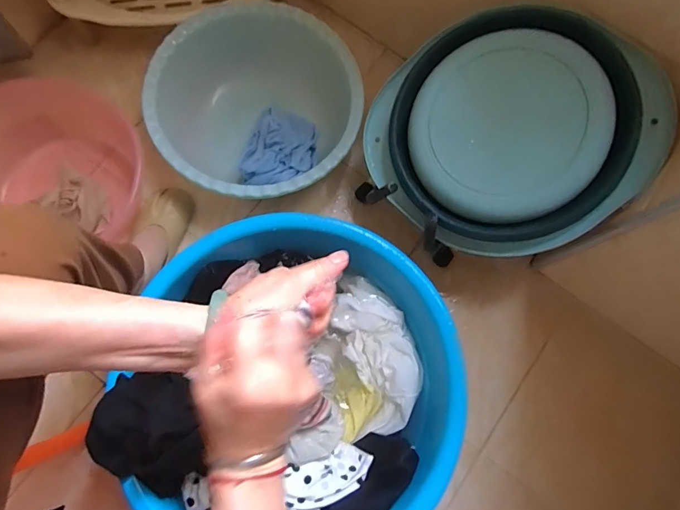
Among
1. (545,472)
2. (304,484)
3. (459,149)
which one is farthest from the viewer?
(545,472)

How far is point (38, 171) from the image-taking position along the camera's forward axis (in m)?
0.819

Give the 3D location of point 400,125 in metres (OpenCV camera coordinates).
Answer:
(0.098, -0.210, 0.687)

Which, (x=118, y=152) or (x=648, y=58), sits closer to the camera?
(x=648, y=58)

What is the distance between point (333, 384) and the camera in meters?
0.660

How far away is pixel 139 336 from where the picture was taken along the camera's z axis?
0.293 metres

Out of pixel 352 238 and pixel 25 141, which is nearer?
pixel 352 238

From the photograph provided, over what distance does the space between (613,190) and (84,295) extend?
637mm

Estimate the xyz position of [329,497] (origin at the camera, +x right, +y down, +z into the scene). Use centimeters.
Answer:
(-1.4, 32.4, 56.2)

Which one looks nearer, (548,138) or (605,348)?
(548,138)

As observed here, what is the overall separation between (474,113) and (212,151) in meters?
0.517

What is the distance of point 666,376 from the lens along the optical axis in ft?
2.383

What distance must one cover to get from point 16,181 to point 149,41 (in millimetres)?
381

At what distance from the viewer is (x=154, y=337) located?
0.969ft

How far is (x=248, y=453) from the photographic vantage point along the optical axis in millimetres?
289

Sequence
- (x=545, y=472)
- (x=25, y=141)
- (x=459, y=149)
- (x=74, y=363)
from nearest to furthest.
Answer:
(x=74, y=363) < (x=459, y=149) < (x=545, y=472) < (x=25, y=141)

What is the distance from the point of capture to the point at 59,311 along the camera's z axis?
10.99 inches

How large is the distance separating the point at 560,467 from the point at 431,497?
0.297 metres

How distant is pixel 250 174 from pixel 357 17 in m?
0.451

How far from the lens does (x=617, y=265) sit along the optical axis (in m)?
0.720

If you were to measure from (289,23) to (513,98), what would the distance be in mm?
427

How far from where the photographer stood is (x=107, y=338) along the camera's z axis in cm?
28.7

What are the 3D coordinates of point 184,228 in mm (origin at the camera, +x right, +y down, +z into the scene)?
(-292, -50, 784)
